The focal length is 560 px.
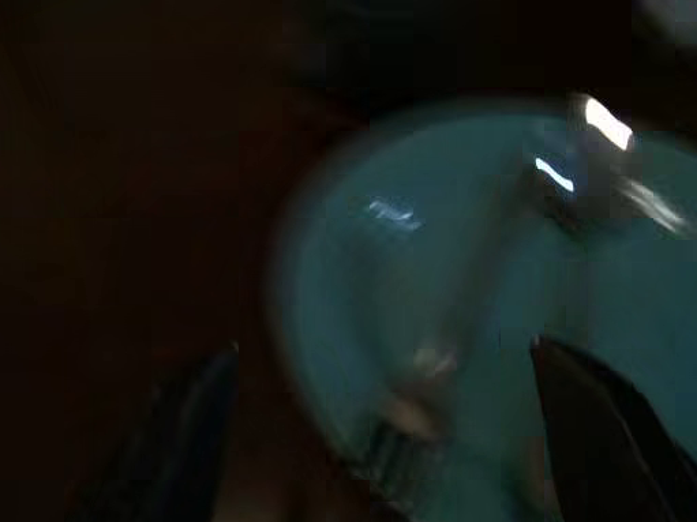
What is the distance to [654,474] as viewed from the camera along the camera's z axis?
0.233ft

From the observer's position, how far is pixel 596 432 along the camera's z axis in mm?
85

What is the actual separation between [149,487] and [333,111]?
0.826 feet

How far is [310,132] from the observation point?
0.936ft

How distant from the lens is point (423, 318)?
0.662 feet

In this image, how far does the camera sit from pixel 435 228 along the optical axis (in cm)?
23.6

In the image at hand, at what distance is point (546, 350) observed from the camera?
0.11 meters

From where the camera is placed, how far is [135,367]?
19.9 cm

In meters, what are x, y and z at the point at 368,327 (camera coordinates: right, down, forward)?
(0.007, 0.023, 0.195)

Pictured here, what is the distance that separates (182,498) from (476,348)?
13.4cm

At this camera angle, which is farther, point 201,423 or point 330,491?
point 330,491

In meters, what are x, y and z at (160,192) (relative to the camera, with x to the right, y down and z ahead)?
(-0.085, -0.031, 0.257)

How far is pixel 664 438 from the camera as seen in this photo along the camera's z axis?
0.253 ft

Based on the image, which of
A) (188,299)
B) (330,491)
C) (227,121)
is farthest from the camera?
(227,121)

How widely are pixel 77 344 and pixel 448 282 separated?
0.459 ft

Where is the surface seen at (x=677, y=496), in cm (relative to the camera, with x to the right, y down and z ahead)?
(4.0, 2.9, 6.9)

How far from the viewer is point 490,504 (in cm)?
15.1

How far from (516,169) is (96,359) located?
187mm

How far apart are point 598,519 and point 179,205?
212 mm

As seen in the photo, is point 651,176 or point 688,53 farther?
point 688,53

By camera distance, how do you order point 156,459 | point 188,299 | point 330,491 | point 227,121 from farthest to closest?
1. point 227,121
2. point 188,299
3. point 330,491
4. point 156,459

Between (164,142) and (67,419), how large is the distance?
0.475 feet

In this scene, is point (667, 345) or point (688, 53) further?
point (688, 53)
